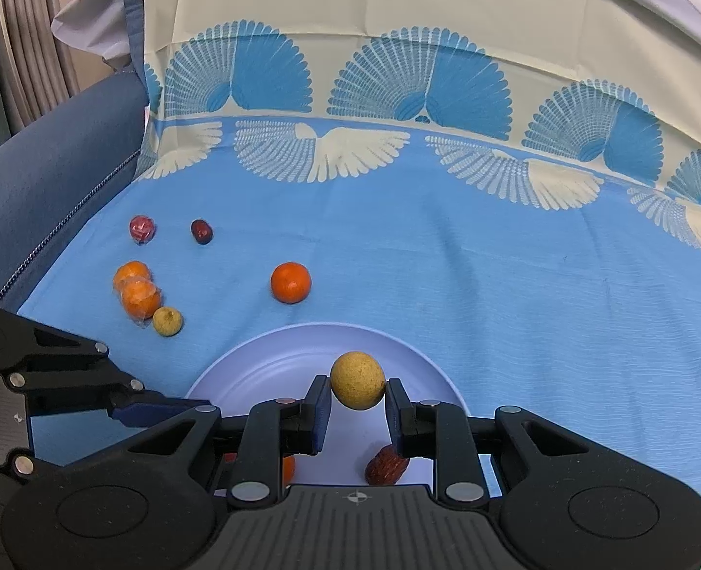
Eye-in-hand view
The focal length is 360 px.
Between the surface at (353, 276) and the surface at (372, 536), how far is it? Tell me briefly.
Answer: Measured in 3D, the distance from the surface at (372, 536) to the surface at (353, 276) is 29.6 cm.
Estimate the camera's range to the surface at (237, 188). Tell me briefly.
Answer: From the viewpoint of this photo, the surface at (237, 188) is 45.2 cm away.
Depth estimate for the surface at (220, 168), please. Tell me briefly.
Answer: The surface at (220, 168) has a depth from the camera of 49.5 cm.
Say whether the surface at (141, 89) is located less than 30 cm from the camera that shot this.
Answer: no
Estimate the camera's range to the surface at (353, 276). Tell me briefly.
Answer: From the viewpoint of this photo, the surface at (353, 276) is 33.7 cm away.
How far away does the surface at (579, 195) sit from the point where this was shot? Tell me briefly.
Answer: From the lens, the surface at (579, 195) is about 42.2 cm away.
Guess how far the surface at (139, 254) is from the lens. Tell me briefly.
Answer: Along the camera's viewing axis, the surface at (139, 254) is 37.4 cm out.
